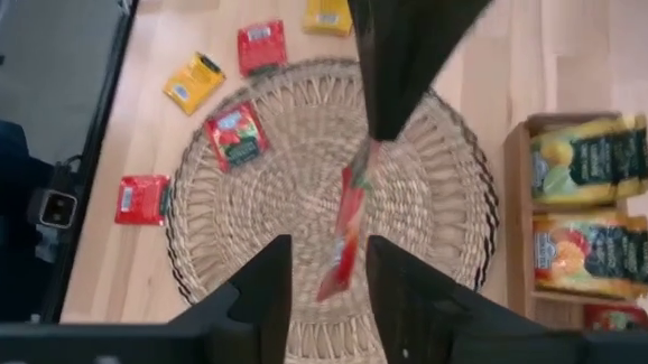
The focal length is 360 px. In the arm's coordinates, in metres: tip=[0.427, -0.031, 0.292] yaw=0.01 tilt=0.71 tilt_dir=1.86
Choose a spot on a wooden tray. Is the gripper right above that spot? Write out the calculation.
Wooden tray: at (524, 214)
Going straight down, the gripper lands at: (366, 301)
Gap right in the picture ≈ 0.147 m
Gap up in the picture ≈ 0.073 m
Picture right, in the arm's axes = (cos(yaw), sin(yaw)) = (cos(0.01), sin(0.01)) = (1.000, 0.010)
Picture up, in the arm's axes = (-sin(yaw), cos(yaw)) = (-0.010, 1.000)
Move = gap right · picture right + gap up · picture up = 0.147 · (1.000, 0.010) + 0.073 · (-0.010, 1.000) = (0.146, 0.074) m
Goal = tip + move = (0.427, -0.031) + (0.146, 0.074) = (0.573, 0.043) m
Length of the move = √(0.146² + 0.074²) = 0.164 m
Lined up (within 0.02 m)? 0.164 ≥ 0.02, so no
